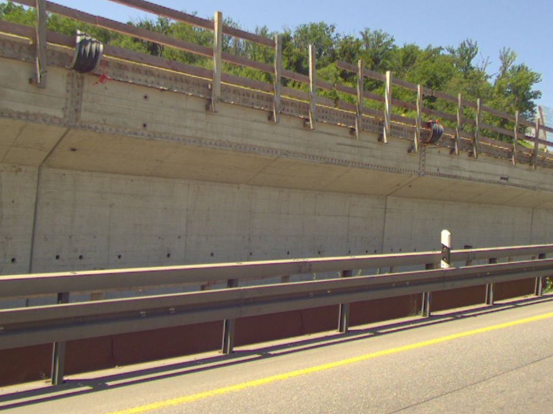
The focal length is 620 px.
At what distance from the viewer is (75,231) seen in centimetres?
1060

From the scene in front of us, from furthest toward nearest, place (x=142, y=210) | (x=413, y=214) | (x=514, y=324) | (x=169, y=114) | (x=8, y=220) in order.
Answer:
(x=413, y=214)
(x=142, y=210)
(x=169, y=114)
(x=8, y=220)
(x=514, y=324)

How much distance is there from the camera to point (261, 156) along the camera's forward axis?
41.1 ft

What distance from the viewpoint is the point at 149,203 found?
11664mm

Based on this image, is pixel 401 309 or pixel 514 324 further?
pixel 401 309

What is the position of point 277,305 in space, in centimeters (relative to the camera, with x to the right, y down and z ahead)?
(0, 104, 683)

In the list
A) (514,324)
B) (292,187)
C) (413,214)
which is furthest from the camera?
(413,214)

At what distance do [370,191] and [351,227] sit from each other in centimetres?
111

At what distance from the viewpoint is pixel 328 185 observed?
49.8 ft

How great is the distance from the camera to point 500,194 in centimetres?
2123

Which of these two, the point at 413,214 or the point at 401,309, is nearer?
the point at 401,309

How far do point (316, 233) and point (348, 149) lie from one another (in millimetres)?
2180

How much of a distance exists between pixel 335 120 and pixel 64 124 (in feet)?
21.2

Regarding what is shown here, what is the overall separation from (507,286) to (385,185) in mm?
4684

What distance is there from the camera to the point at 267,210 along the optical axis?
1393 cm

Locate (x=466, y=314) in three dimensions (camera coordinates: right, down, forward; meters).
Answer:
(2.85, 1.57, 9.55)

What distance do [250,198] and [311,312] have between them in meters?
5.26

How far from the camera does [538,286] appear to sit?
12505 millimetres

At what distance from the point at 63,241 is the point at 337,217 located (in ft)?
24.2

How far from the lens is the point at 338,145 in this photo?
13985mm

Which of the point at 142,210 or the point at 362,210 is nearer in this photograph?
the point at 142,210

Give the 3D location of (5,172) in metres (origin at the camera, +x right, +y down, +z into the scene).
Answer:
(-4.34, -0.54, 9.66)

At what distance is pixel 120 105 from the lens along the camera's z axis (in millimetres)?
10001
